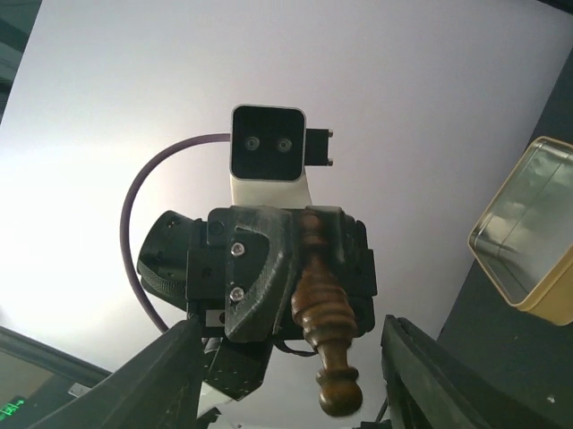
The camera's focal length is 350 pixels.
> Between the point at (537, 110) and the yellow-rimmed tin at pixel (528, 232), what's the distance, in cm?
Roughly 29.7 centimetres in a straight line.
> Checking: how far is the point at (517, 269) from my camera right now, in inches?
19.3 inches, roughly.
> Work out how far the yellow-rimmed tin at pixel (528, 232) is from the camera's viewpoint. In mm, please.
About 503 millimetres from the camera.
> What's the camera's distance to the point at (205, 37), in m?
About 0.679 metres from the camera.
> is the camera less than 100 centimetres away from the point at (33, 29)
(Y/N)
Y.
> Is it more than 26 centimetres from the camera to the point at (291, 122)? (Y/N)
N.
